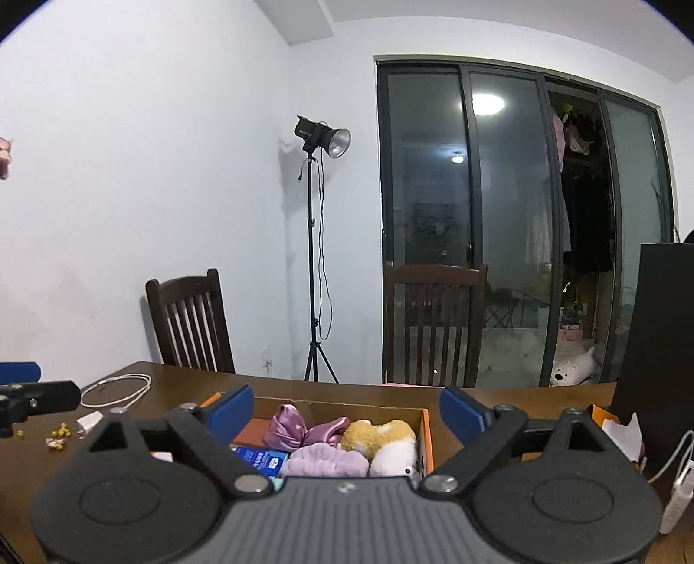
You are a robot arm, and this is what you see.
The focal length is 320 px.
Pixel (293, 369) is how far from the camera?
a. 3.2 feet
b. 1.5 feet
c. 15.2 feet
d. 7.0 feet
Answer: d. 7.0 feet
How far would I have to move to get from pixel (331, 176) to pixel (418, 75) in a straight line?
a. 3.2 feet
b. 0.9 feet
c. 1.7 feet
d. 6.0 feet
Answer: a. 3.2 feet
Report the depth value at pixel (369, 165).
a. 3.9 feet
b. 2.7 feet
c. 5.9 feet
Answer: c. 5.9 feet
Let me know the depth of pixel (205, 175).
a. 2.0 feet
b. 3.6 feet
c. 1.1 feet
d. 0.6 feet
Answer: b. 3.6 feet
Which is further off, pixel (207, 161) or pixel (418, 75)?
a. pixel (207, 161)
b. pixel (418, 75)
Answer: b. pixel (418, 75)
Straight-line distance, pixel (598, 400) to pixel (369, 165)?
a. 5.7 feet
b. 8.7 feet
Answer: a. 5.7 feet
